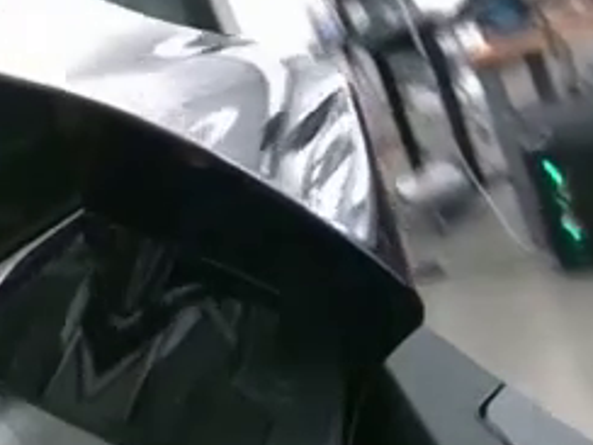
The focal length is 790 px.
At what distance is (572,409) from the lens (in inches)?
85.20

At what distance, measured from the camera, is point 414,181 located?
3.883m

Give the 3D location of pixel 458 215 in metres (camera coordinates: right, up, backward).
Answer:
(0.766, 0.039, -3.777)

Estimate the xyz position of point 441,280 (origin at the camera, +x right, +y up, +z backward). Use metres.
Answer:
(0.581, -0.231, -3.215)

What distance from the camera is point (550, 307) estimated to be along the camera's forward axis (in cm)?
272.4

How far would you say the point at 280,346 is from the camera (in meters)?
0.086

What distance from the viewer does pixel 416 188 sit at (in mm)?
3747

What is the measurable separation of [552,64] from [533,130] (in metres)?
0.522

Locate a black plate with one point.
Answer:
(88, 205)

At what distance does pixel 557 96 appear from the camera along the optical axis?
10.546 feet

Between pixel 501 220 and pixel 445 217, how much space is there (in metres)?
0.306

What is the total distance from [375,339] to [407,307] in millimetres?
13

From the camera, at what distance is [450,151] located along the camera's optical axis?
3.751 metres

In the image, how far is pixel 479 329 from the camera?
108.29 inches

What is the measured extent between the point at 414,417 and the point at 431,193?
3.696 metres
